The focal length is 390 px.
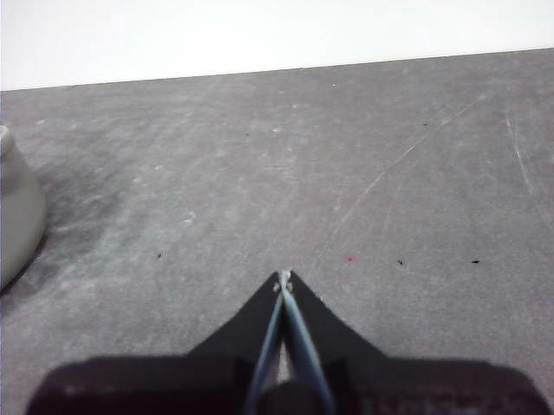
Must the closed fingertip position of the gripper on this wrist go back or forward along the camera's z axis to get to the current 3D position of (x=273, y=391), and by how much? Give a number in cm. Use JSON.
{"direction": "back", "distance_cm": 5.0}

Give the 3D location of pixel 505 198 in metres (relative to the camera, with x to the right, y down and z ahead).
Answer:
(0.192, -0.007, 0.340)

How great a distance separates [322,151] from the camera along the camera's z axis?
451 millimetres

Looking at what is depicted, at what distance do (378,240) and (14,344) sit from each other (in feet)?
0.899

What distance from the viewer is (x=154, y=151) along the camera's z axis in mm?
502

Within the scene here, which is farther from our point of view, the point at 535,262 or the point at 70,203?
the point at 70,203

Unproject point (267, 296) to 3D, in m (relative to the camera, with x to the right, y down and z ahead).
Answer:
(-0.004, 0.025, 0.106)

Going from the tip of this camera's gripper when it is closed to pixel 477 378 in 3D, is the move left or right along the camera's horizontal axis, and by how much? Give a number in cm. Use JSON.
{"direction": "right", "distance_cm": 2.7}

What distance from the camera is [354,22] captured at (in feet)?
2.238

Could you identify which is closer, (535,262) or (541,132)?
(535,262)

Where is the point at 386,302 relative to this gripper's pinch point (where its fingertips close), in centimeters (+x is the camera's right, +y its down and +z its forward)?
(6.9, 3.9, 12.9)

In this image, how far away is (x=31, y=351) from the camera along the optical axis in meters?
0.262

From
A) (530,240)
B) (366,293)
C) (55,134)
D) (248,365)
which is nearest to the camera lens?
(248,365)

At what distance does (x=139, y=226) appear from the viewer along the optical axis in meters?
0.368

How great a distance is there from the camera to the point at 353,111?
53.6 centimetres

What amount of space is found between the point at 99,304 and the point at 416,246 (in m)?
0.244

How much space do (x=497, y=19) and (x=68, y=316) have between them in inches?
29.24

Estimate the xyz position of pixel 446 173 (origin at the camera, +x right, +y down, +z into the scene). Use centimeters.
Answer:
(15.9, -3.2, 38.3)

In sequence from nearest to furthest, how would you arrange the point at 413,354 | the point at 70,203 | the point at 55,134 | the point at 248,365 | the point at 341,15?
the point at 248,365
the point at 413,354
the point at 70,203
the point at 55,134
the point at 341,15

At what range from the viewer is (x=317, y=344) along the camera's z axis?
83 millimetres

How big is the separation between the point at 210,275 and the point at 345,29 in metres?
0.557

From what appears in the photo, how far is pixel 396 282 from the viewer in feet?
0.907

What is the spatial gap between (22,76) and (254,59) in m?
0.491

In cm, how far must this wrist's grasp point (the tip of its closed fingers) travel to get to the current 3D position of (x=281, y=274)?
1.2

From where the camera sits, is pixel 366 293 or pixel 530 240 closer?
pixel 366 293

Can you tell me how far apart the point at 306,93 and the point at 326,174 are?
25.4 centimetres

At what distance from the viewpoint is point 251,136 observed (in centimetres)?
50.8
